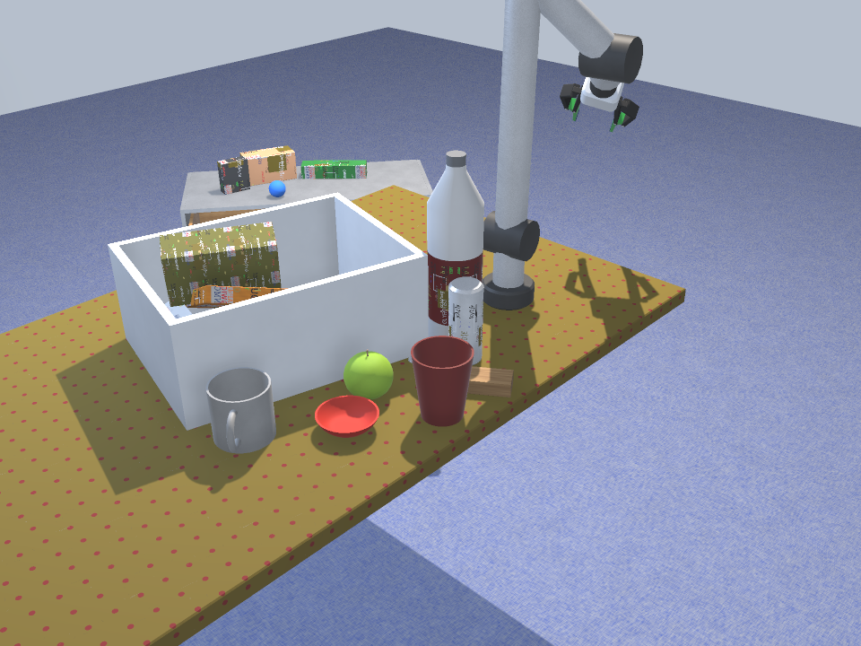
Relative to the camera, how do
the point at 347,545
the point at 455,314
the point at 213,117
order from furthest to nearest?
the point at 213,117, the point at 347,545, the point at 455,314

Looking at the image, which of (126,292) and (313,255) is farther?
(313,255)

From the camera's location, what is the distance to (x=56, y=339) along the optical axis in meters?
1.519

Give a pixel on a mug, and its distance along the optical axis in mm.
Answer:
[244,416], 1227 mm

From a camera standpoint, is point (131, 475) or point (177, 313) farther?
point (177, 313)

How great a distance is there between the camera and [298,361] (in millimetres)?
1353

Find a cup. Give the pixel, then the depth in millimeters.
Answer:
(442, 383), 1258 millimeters

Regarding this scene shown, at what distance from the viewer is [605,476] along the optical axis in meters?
2.522

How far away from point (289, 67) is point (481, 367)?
532.5 centimetres

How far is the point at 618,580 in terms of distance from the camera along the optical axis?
219.2 centimetres

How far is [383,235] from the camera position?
4.860 feet

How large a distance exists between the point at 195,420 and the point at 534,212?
2.989 m

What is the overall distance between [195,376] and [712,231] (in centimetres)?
309.0

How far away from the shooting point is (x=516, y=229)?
1.534 meters

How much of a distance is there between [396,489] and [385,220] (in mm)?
847

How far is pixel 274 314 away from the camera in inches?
51.06

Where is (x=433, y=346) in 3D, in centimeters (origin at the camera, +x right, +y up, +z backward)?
(0.4, -3.4, -132.0)

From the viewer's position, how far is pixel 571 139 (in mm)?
4974

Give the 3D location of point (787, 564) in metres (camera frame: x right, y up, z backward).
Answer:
(0.861, -0.584, -2.233)
